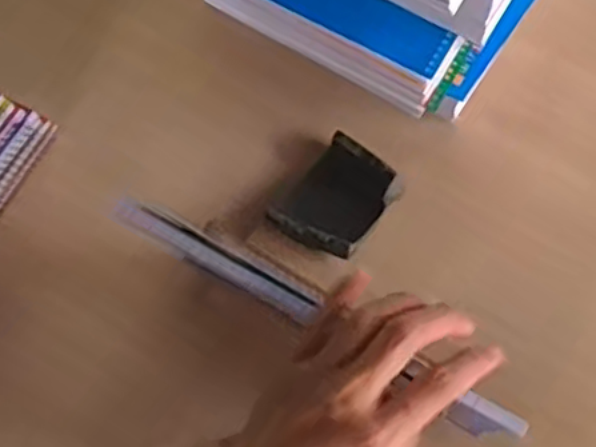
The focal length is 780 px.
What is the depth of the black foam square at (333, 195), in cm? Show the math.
Edges: (371, 151), (300, 243)
Physical size ≈ 9.2 cm
Apparent size = √((371 − 300)² + (243 − 151)²) = 116 px
Distance from the camera = focal length × physical size ÷ apparent size = 780 × 9.2 ÷ 116 = 61.9 cm
